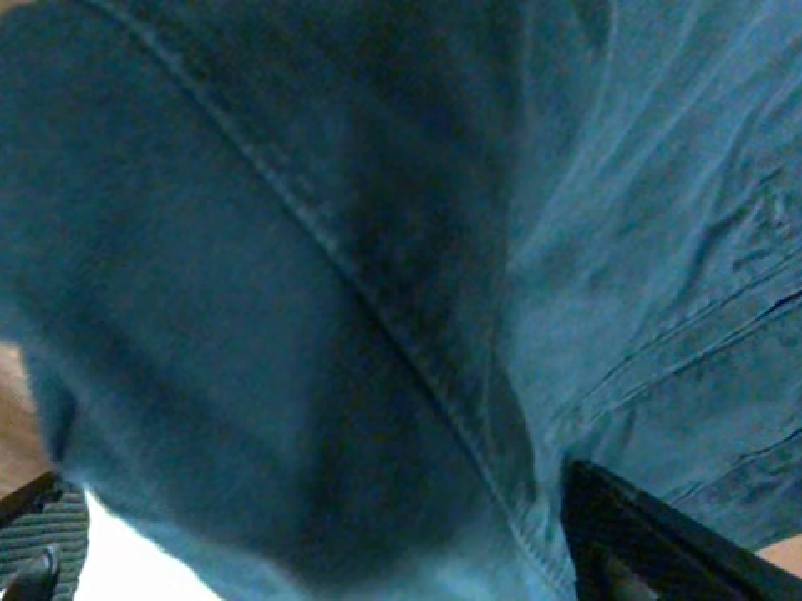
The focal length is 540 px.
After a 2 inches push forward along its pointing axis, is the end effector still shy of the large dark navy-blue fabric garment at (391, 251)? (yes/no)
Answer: No.
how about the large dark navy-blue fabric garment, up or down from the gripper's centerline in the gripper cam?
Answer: Up.
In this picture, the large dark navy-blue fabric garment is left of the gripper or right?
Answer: Right.
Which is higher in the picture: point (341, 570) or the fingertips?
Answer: The fingertips.
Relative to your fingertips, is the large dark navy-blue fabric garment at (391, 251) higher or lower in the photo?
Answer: Higher.
